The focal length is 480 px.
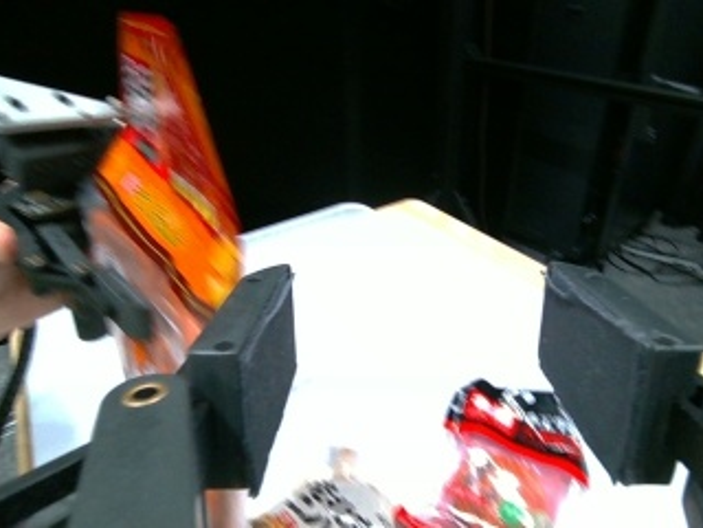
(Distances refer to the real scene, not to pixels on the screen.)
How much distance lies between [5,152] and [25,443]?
0.901 feet

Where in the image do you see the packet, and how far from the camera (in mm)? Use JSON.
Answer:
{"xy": [510, 452], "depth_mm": 345}

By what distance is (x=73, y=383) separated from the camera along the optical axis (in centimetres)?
45.7

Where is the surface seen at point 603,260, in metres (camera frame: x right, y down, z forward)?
(0.948, -0.012, 1.745)

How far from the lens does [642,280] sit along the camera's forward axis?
1707 mm

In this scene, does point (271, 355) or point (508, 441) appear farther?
point (508, 441)

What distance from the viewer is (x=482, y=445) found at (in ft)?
1.152

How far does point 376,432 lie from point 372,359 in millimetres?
86

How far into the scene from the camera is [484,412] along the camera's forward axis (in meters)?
0.379

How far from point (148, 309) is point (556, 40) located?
5.013ft

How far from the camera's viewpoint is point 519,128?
1.600 metres

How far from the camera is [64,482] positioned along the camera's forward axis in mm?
63

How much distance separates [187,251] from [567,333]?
135mm

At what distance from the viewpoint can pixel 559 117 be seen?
1.533 m

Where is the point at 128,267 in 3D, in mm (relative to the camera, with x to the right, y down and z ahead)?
(-103, 2, 226)

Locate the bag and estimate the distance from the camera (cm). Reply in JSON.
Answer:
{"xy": [170, 210], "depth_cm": 18.6}

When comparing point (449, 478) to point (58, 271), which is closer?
point (58, 271)

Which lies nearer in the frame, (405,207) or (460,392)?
(460,392)

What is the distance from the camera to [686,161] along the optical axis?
1.869 meters
